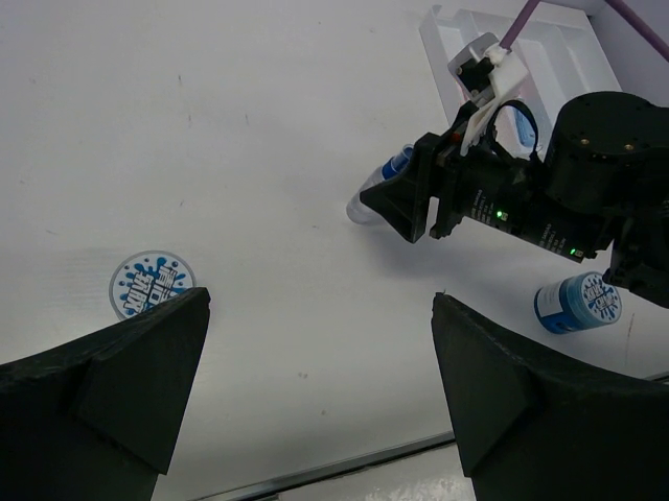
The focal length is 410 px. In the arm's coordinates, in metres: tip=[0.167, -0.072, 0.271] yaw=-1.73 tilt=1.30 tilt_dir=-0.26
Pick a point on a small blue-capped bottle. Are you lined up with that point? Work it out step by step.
Small blue-capped bottle: pixel (579, 303)
Where the gripper would land, going straight down: (232, 374)
Error right in the image ≈ 0.369 m
Error up in the image ≈ 0.088 m
Image right, in the arm's axes = (cos(yaw), sin(yaw)) = (cos(-1.73), sin(-1.73)) = (-0.159, -0.987)
Image up, in the arm's axes = (-sin(yaw), cos(yaw)) = (0.987, -0.159)
Move = error right × image right + error up × image up = 0.369 × (-0.159, -0.987) + 0.088 × (0.987, -0.159) = (0.028, -0.378) m
Target = tip + move = (0.167, -0.072) + (0.028, -0.378) = (0.195, -0.450) m
Length of the move = √(0.028² + (-0.378)²) = 0.379 m
Lined up (within 0.02 m)? 0.379 ≥ 0.02, so no
